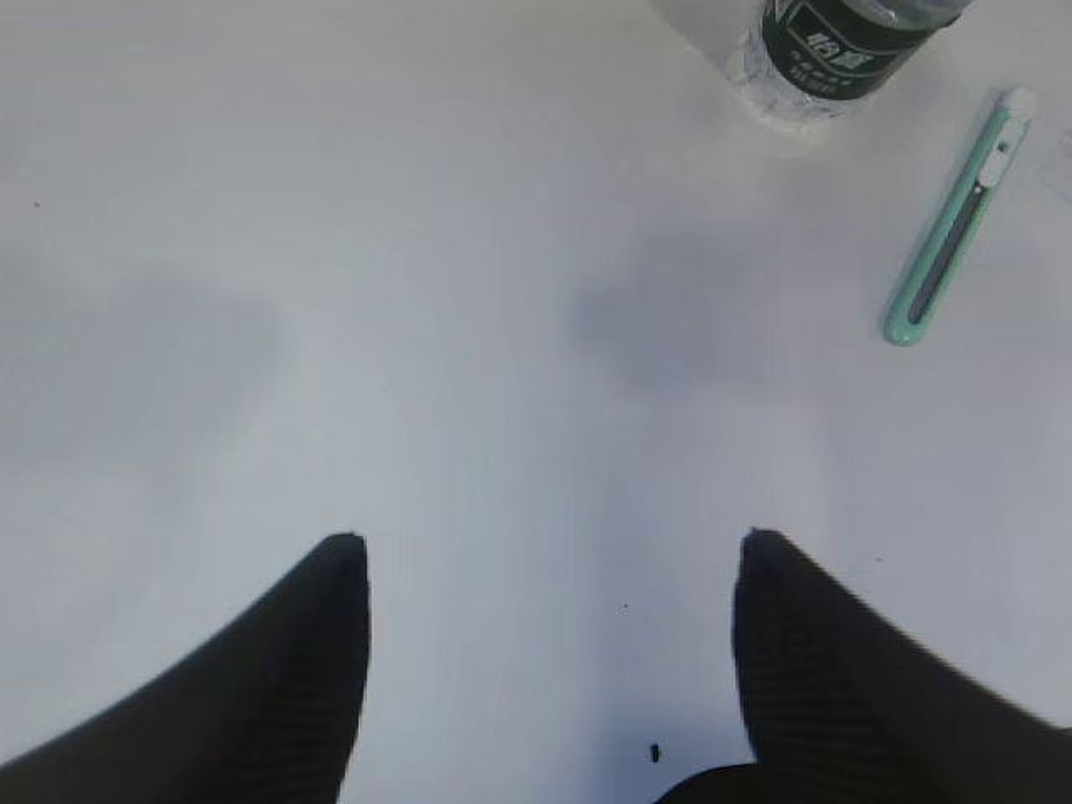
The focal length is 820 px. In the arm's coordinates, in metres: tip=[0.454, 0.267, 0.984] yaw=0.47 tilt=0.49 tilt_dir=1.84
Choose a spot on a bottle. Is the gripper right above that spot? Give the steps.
Bottle: pixel (809, 57)
Where the gripper would land: (486, 512)
Gap right in the picture ≈ 0.116 m
Gap up in the picture ≈ 0.173 m
Picture right, in the arm's axes = (cos(yaw), sin(yaw)) = (cos(0.47), sin(0.47)) = (0.892, 0.453)
Picture up, in the arm's axes = (-sin(yaw), cos(yaw)) = (-0.453, 0.892)
Move = gap right × picture right + gap up × picture up = 0.116 × (0.892, 0.453) + 0.173 × (-0.453, 0.892) = (0.025, 0.207) m
Target = tip + move = (0.454, 0.267) + (0.025, 0.207) = (0.479, 0.474) m
Length of the move = √(0.025² + 0.207²) = 0.209 m
Lined up (within 0.02 m)? 0.209 ≥ 0.02, so no
